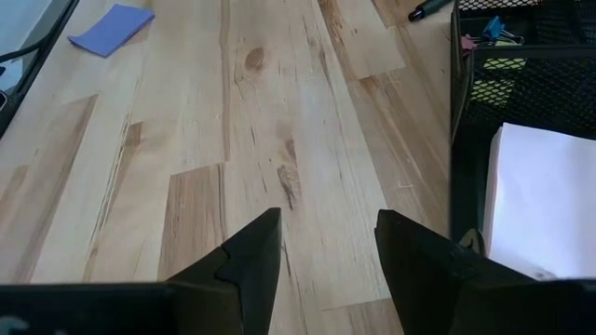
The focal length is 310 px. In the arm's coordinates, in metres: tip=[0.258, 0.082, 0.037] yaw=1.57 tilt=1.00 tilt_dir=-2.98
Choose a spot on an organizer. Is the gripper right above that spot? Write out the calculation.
Organizer: at (524, 85)
Spot straight below the gripper: (350, 264)
Error right in the image ≈ 0.088 m
Error up in the image ≈ 0.061 m
Image right, in the arm's axes = (cos(yaw), sin(yaw)) = (cos(1.57), sin(1.57)) = (0.001, 1.000)
Image up, in the arm's axes = (-sin(yaw), cos(yaw)) = (-1.000, 0.001)
Move = error right × image right + error up × image up = 0.088 × (0.001, 1.000) + 0.061 × (-1.000, 0.001) = (-0.061, 0.088) m
New position = tip + move = (0.258, 0.082) + (-0.061, 0.088) = (0.197, 0.170) m
Length of the move = √((-0.061)² + 0.088²) = 0.107 m
Lined up (within 0.02 m)? 0.107 ≥ 0.02, so no
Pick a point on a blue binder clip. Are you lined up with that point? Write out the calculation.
Blue binder clip: at (494, 29)
Spot straight below the gripper: (350, 264)
Error right in the image ≈ 0.110 m
Error up in the image ≈ 0.144 m
Image right, in the arm's axes = (cos(yaw), sin(yaw)) = (cos(1.57), sin(1.57)) = (0.001, 1.000)
Image up, in the arm's axes = (-sin(yaw), cos(yaw)) = (-1.000, 0.001)
Move = error right × image right + error up × image up = 0.110 × (0.001, 1.000) + 0.144 × (-1.000, 0.001) = (-0.144, 0.110) m
New position = tip + move = (0.258, 0.082) + (-0.144, 0.110) = (0.114, 0.192) m
Length of the move = √((-0.144)² + 0.110²) = 0.181 m
Lined up (within 0.02 m)? 0.181 ≥ 0.02, so no
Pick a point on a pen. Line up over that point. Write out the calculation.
Pen: at (416, 15)
Spot straight below the gripper: (350, 264)
Error right in the image ≈ 0.069 m
Error up in the image ≈ 0.186 m
Image right, in the arm's axes = (cos(yaw), sin(yaw)) = (cos(1.57), sin(1.57)) = (0.001, 1.000)
Image up, in the arm's axes = (-sin(yaw), cos(yaw)) = (-1.000, 0.001)
Move = error right × image right + error up × image up = 0.069 × (0.001, 1.000) + 0.186 × (-1.000, 0.001) = (-0.186, 0.069) m
New position = tip + move = (0.258, 0.082) + (-0.186, 0.069) = (0.072, 0.151) m
Length of the move = √((-0.186)² + 0.069²) = 0.198 m
Lined up before moving (within 0.02 m)? 0.198 ≥ 0.02, so no
